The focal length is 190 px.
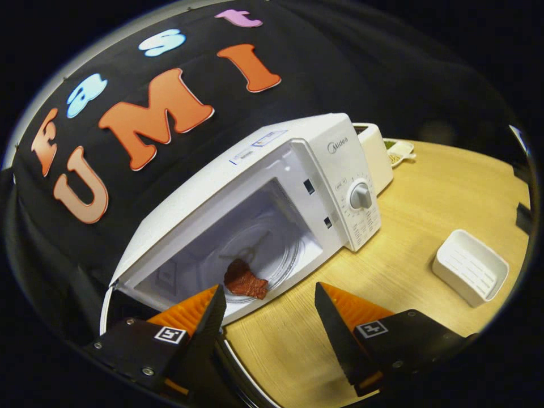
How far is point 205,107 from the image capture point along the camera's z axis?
0.519 meters

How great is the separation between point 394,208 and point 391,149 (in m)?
0.250

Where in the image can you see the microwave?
(305,165)

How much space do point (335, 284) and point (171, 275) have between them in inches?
12.81

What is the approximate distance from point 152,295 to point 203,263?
233mm

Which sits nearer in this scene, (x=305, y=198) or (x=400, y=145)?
(x=305, y=198)

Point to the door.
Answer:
(105, 311)

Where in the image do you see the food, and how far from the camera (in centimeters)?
(244,280), 29.2 centimeters

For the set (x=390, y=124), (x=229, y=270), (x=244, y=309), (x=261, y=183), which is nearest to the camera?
(x=261, y=183)

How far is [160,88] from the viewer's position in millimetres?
420

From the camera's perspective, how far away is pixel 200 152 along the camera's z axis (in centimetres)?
58.0

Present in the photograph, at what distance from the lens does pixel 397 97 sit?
2.259 feet

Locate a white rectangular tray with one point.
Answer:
[470,267]

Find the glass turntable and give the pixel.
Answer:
(265, 249)

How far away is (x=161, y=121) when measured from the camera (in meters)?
0.481

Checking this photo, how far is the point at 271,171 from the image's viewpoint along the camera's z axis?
0.668 feet

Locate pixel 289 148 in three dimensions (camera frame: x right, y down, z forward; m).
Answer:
(0.020, -0.072, 0.198)

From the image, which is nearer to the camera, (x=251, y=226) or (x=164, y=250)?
(x=164, y=250)

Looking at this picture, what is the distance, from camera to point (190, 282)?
0.348 m

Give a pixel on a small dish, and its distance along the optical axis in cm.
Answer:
(399, 151), 42.1 cm

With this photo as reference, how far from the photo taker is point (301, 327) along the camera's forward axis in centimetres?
23.4

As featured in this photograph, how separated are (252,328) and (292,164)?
1.075ft

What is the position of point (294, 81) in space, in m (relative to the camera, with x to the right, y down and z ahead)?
(0.096, -0.556, 0.574)
